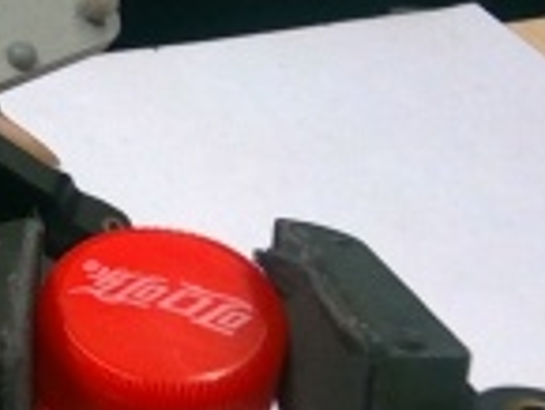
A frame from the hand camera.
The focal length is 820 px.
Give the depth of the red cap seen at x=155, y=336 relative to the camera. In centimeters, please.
Somewhere near 8.6 cm.
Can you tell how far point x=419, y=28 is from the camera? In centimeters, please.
The depth is 58.4 cm.
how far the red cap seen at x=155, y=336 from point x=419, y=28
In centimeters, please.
Around 52.5 cm.
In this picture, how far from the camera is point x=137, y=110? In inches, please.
I'd estimate 18.2 in.
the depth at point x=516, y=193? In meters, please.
About 0.457 m from the camera.
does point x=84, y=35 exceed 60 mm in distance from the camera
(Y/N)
Y.
